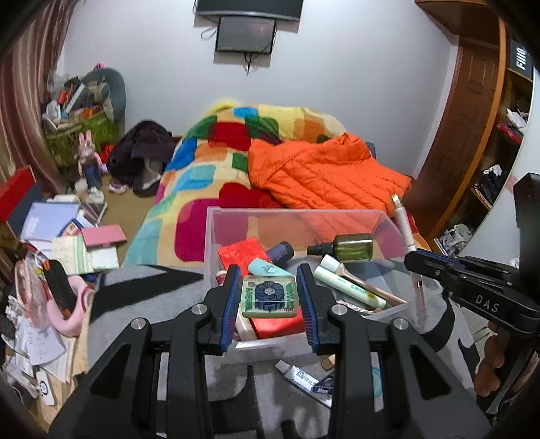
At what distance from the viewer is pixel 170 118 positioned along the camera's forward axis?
139.4cm

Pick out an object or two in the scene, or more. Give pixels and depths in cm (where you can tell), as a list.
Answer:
- white tube (304,378): 14.7 cm
- clear plastic box (304,216)

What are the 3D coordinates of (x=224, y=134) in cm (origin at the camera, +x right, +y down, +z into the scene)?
(-16.5, -29.7, 68.9)

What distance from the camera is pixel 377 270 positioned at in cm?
28.9

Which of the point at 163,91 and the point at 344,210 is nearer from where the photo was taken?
the point at 344,210

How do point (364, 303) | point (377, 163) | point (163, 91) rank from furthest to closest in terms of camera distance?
1. point (163, 91)
2. point (377, 163)
3. point (364, 303)

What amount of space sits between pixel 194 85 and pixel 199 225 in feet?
4.59

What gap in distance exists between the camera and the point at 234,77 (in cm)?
127.5

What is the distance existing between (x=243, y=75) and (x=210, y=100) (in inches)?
12.47

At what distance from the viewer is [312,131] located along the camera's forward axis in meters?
0.79

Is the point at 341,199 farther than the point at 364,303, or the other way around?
the point at 341,199

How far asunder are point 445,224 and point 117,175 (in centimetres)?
198.4

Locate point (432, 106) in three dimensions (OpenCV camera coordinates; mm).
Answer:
(1752, -1197, 1473)

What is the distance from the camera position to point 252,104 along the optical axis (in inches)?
56.81

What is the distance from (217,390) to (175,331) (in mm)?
141

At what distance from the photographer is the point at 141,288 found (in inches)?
8.12

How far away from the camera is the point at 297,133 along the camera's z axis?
2.581ft

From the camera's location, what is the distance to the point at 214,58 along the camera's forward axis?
1.14 metres
